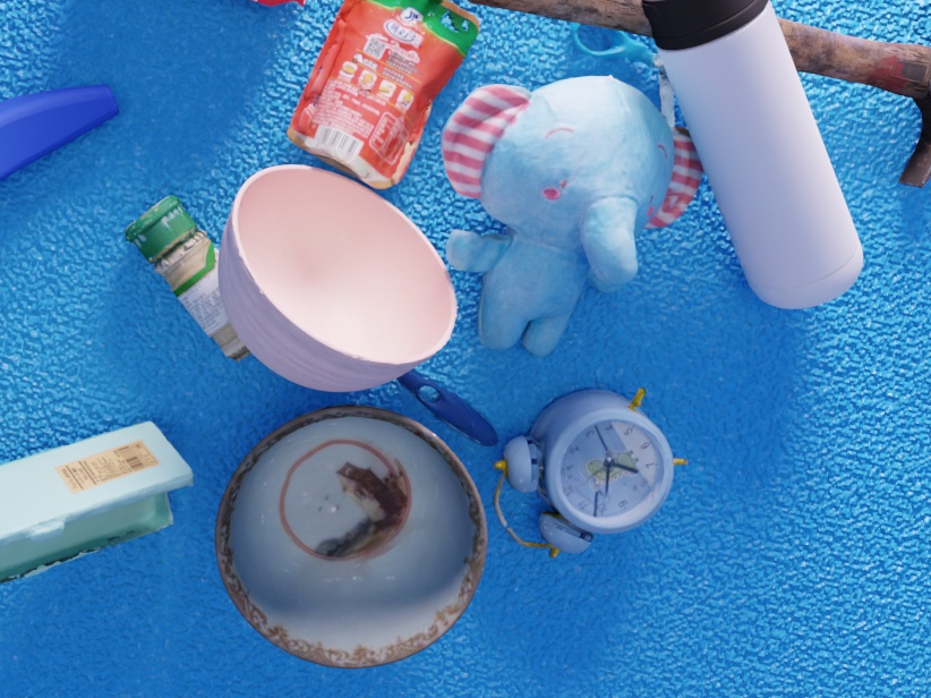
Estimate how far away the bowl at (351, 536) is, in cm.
65.1
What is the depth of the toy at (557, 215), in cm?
62.9
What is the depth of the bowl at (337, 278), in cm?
62.4
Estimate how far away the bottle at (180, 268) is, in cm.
65.8
